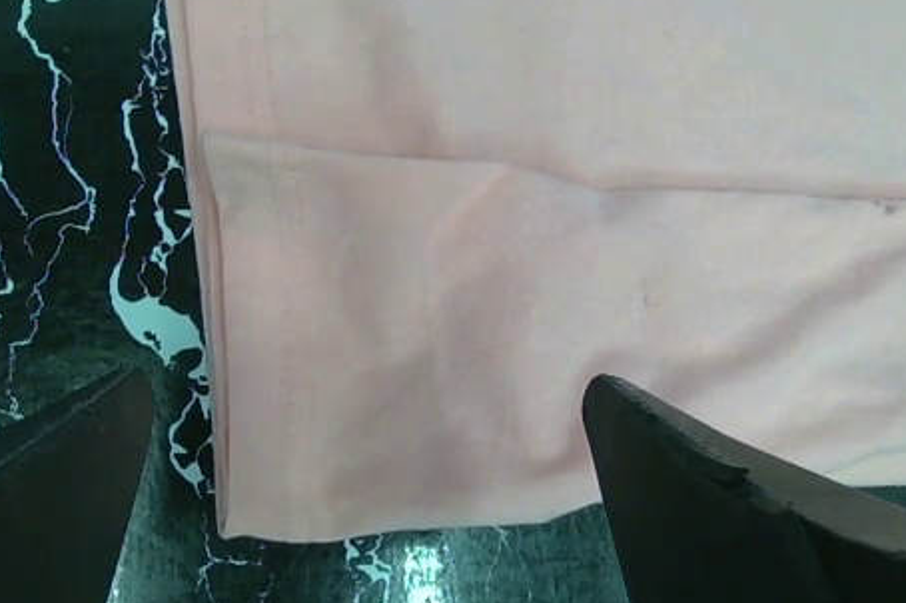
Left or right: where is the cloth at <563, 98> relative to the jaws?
Pretty sure it's right.
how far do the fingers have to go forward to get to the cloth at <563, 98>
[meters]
0.131 m ahead.
